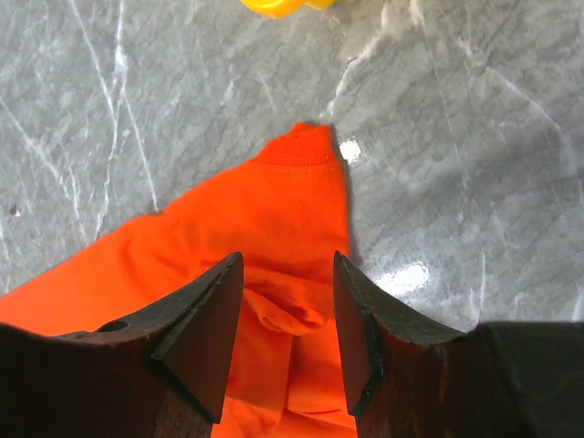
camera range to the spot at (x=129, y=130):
28.5 centimeters
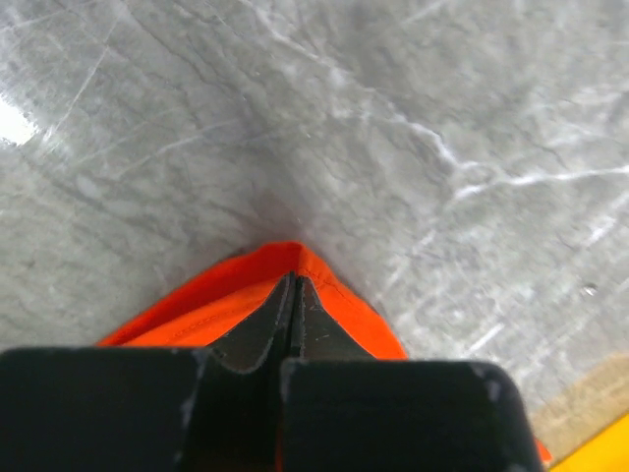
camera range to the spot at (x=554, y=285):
29.3 centimeters
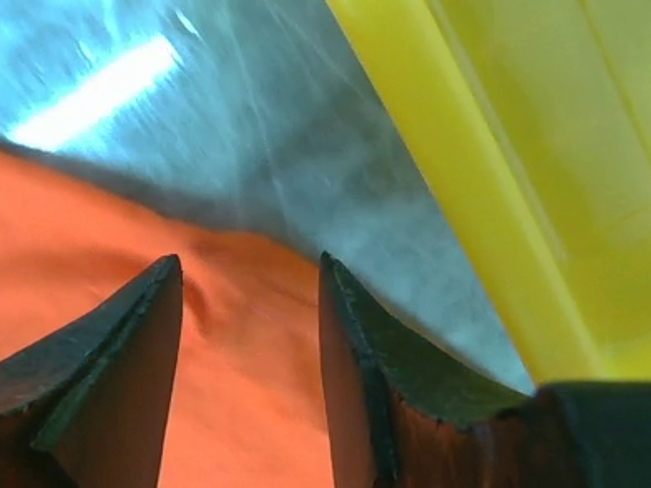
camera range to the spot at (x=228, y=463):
20.4 centimeters
